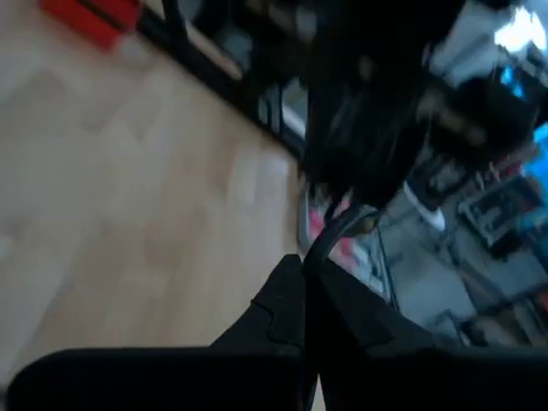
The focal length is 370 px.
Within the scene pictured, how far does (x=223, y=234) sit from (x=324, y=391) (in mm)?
372

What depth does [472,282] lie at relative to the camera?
147.27 inches

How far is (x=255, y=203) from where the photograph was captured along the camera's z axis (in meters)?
0.535

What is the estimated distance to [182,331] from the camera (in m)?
0.331

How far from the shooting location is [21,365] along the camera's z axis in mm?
232

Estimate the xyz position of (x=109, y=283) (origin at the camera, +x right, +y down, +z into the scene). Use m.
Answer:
(-0.139, 0.066, 0.309)

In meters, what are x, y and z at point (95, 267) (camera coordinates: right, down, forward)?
(-0.150, 0.052, 0.309)

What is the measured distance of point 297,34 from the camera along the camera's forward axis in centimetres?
22.9

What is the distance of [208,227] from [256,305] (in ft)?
1.222

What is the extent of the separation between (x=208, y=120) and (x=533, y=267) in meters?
4.143

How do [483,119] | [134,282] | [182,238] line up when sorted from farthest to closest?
[182,238], [134,282], [483,119]

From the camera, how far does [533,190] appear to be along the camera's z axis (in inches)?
149.21

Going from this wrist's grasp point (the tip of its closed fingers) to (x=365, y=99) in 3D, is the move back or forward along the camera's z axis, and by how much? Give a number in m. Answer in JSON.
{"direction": "forward", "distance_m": 0.092}

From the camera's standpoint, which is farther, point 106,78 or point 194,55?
point 194,55

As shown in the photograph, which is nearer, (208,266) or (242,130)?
(208,266)

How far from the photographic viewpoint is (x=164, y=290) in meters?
0.344

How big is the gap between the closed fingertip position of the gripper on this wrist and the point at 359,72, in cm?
13.7

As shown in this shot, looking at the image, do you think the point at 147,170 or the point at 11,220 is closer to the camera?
the point at 11,220

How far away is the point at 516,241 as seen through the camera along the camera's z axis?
3702 mm

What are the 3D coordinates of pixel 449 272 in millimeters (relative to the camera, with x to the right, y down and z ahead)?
(1719, 657, 3641)

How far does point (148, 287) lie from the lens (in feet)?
1.098

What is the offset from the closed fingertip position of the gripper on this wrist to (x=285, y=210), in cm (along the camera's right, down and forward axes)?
(0.9, -1.1, 47.5)

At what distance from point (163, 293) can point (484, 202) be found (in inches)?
167.69

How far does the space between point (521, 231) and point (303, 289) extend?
436.7 centimetres

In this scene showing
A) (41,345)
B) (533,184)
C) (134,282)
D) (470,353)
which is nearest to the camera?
(470,353)

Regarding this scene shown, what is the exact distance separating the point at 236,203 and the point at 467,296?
375.6cm

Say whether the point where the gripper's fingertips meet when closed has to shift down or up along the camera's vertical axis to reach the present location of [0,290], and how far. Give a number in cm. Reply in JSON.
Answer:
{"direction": "down", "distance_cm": 3.9}
